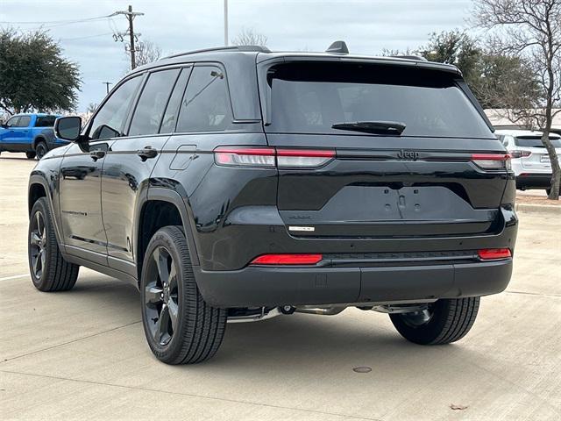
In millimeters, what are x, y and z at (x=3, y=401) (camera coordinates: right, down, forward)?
(-1464, 1006, 4527)

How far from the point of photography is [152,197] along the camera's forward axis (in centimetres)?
527

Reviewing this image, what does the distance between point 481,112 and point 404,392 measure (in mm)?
1764

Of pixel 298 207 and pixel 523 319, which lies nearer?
pixel 298 207

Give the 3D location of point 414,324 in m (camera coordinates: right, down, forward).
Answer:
(0.92, 0.78, 5.90)

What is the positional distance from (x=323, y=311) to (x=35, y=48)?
53.0 meters

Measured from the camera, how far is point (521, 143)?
63.6 ft

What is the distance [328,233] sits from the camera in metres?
4.52

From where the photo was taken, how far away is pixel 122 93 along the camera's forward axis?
6.55 metres

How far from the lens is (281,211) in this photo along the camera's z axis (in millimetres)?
4488

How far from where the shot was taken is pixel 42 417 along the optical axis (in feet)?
14.0

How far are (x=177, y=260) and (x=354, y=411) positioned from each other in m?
1.33

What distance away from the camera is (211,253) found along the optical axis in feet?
15.1

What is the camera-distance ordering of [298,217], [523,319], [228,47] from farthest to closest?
[523,319]
[228,47]
[298,217]

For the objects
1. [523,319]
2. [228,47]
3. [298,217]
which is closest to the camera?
[298,217]

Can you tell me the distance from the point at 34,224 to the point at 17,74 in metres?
49.1

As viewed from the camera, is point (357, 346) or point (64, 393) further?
point (357, 346)

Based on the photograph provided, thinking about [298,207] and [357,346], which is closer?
[298,207]

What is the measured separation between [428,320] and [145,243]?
1961 mm

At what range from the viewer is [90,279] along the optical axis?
8.28 meters

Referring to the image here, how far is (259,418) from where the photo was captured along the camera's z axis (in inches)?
167

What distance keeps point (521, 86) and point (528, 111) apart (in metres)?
0.63

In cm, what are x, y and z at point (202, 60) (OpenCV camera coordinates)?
(-49, -94, 541)
